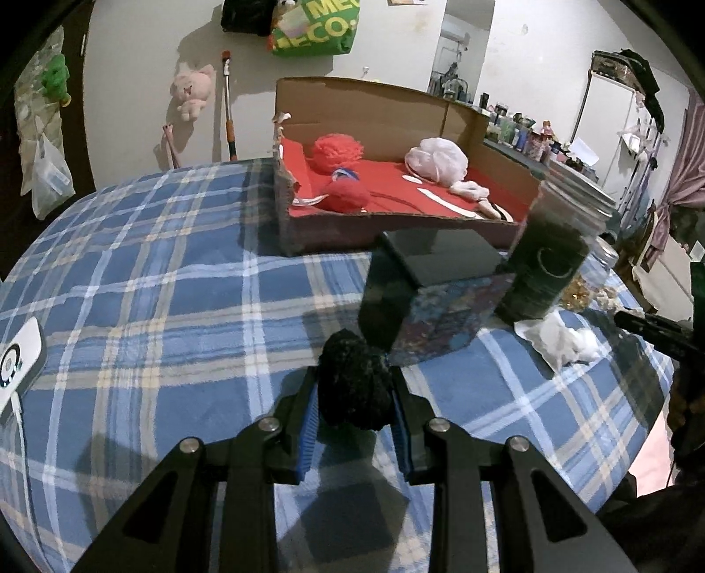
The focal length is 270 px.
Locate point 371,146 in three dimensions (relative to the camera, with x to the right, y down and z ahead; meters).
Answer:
(0.031, -0.262, 0.388)

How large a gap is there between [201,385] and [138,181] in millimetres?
406

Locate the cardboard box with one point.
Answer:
(395, 224)

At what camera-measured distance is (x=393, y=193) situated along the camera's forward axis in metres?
0.311

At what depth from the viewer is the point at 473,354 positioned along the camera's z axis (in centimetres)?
16.4

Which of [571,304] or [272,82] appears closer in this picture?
[571,304]

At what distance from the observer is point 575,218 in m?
0.120

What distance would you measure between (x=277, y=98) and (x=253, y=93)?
0.905m

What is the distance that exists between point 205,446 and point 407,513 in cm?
9.1

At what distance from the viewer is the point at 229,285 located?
0.174 meters

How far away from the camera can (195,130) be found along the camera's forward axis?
88.3cm

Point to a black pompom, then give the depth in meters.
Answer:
[355,384], 0.097 meters

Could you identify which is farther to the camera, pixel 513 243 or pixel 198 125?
pixel 198 125

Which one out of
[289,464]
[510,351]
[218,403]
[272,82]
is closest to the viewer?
[289,464]

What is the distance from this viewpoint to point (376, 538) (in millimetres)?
85

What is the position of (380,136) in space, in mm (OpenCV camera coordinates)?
(45, -276, 378)

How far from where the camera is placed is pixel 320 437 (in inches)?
4.59

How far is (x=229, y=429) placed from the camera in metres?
0.110

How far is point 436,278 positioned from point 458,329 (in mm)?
50
